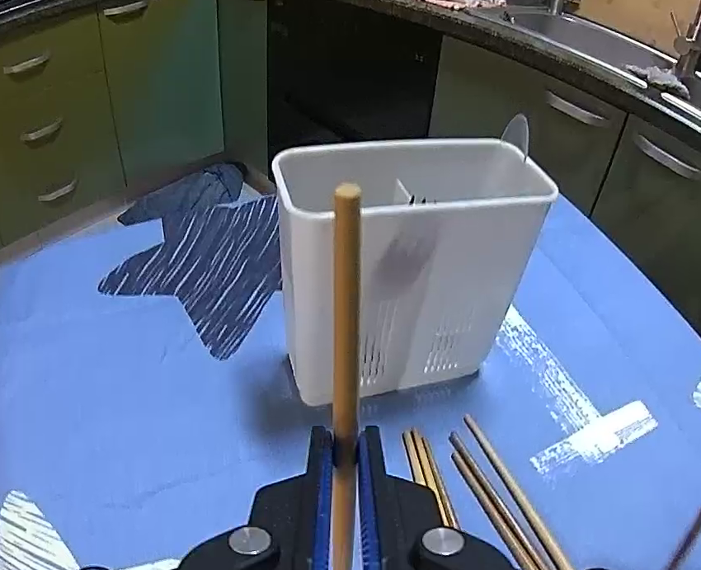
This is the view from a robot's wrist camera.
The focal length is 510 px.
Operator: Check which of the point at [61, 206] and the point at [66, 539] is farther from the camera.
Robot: the point at [61, 206]
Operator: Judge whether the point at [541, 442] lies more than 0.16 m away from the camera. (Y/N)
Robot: Y
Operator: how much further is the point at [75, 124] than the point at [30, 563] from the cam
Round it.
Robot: approx. 1.11 m
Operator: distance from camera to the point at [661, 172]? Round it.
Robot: approx. 0.71 m
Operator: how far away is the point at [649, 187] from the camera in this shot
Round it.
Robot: approx. 0.74 m
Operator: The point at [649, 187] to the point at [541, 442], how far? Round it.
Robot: approx. 0.63 m
